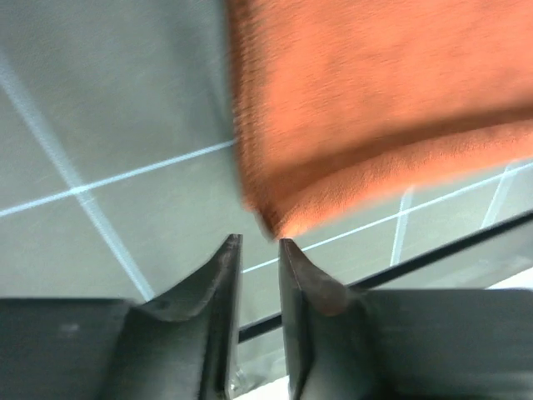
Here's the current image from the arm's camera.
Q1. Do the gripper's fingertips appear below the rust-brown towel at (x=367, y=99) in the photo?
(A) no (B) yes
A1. (B) yes

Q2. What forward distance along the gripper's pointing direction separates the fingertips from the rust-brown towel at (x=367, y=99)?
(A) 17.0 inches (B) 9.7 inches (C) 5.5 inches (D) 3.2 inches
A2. (D) 3.2 inches

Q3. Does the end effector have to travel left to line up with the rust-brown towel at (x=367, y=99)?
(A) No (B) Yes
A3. (A) No

